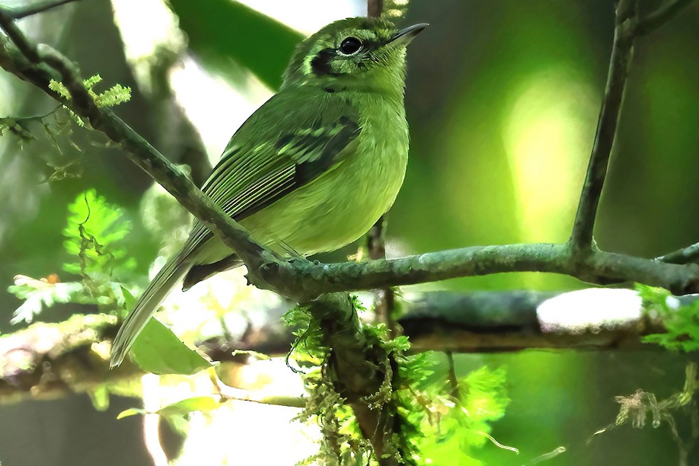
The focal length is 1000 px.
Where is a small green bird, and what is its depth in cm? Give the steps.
Pixel: (305, 160)
Opposite edges: (116, 365), (420, 26)
Size in the image = sqrt((420 - 116)^2 + (365 - 26)^2) = 455 px
True size ≈ 11.5 cm
Distance = focal length * true size / size in the image = 1000 * 11.5 / 455 = 25.3 cm
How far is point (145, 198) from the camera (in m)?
0.285
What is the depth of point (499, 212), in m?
0.282
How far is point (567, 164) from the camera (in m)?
0.273
